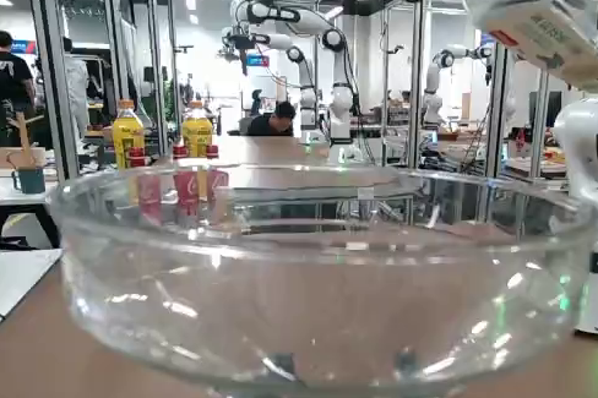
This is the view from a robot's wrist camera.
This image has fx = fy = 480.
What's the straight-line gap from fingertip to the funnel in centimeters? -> Approximately 7.6 cm.
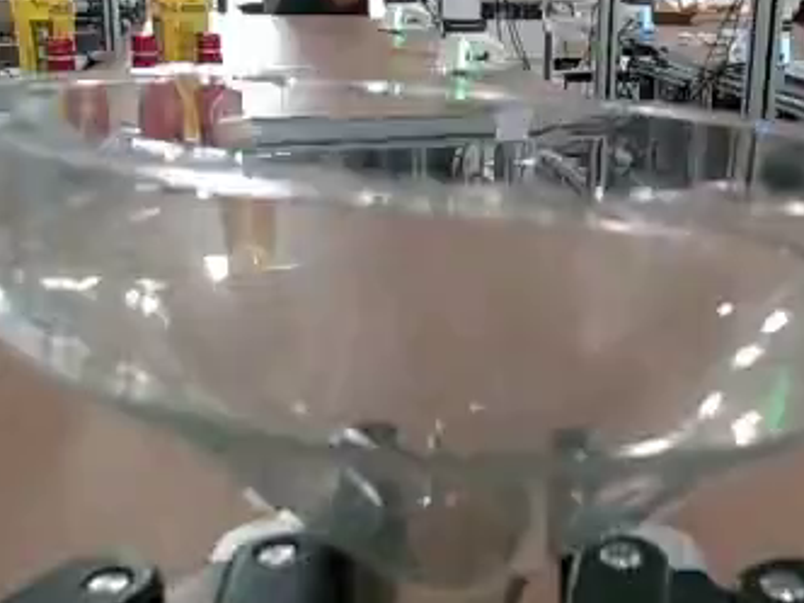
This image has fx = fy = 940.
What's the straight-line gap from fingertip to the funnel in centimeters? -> Approximately 7.6 cm.
